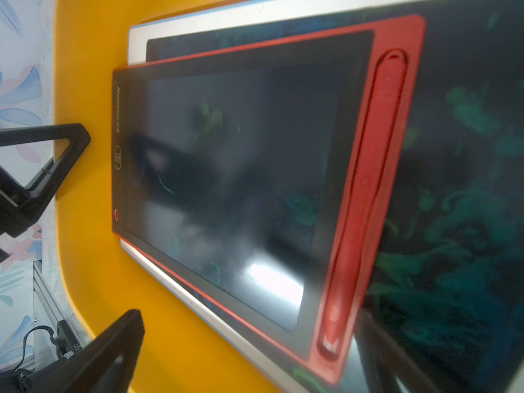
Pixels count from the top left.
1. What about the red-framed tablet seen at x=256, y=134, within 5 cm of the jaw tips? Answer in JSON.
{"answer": false}
